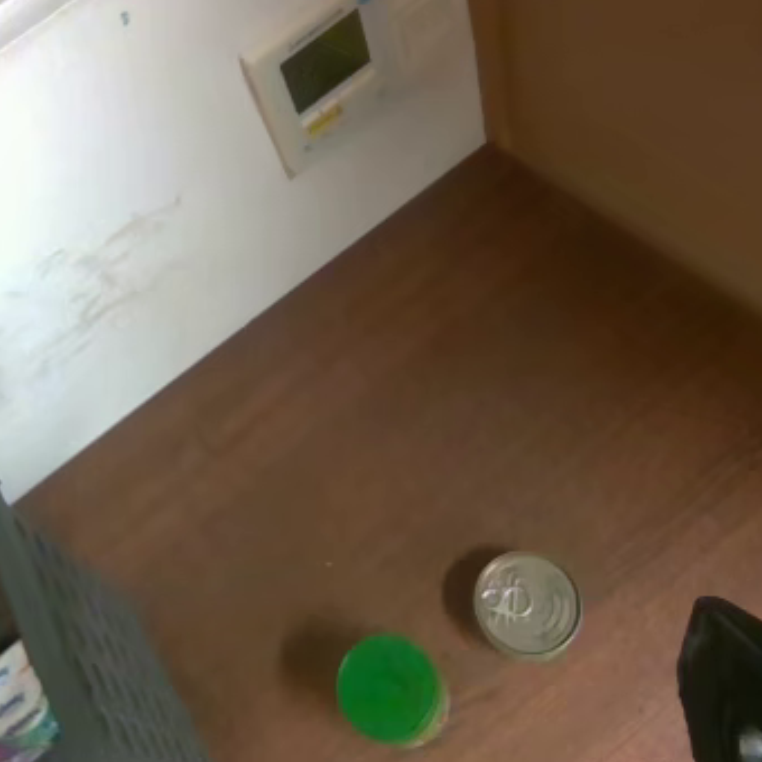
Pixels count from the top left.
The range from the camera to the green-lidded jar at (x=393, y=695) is 0.471m.
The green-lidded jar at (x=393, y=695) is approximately 0.077m in width.
